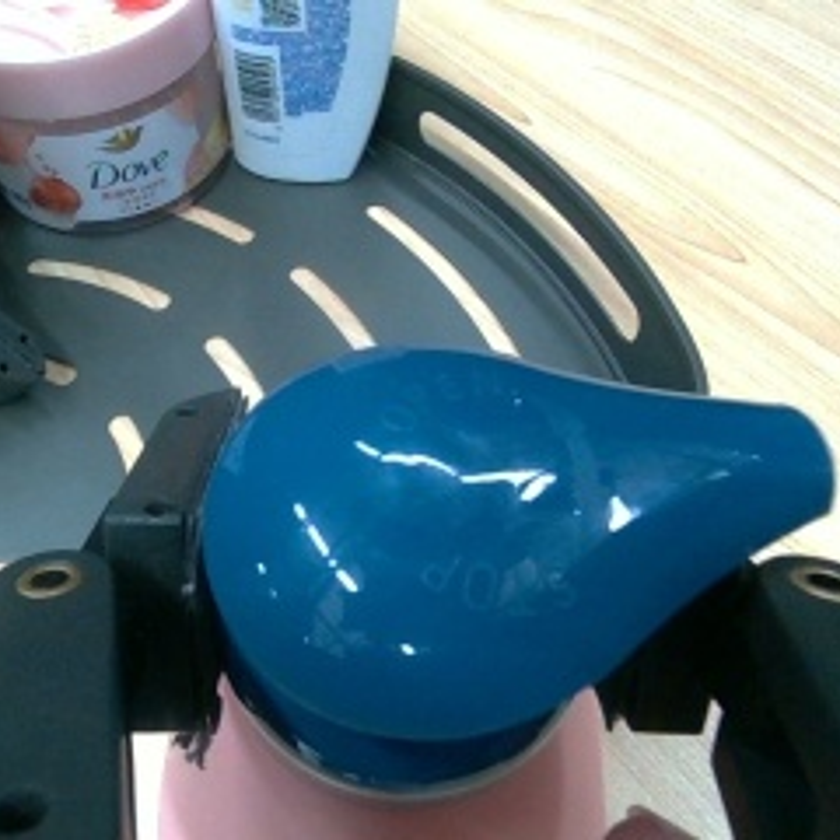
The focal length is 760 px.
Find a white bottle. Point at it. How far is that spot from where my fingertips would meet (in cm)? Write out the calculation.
Where the fingertips would meet: pixel (373, 463), depth ~ 11.2 cm
White bottle: pixel (306, 47), depth ~ 23.5 cm
Ahead = object depth - fingertip depth = 23.5 - 11.2 = 12.3 cm
Right of the fingertips ~ -1.1 cm
Down from the fingertips ~ -12.2 cm
Straight-line distance = sqrt(ahead**2 + right**2 + down**2) = sqrt(12.3**2 + (-1.1)**2 + (-12.2)**2) = 17.4 cm
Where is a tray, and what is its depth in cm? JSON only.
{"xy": [453, 253], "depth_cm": 26.5}
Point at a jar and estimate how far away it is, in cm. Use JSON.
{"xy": [82, 78], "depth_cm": 22.0}
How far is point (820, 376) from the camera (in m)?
0.235
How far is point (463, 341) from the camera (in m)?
0.246
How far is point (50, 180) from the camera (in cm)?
25.3
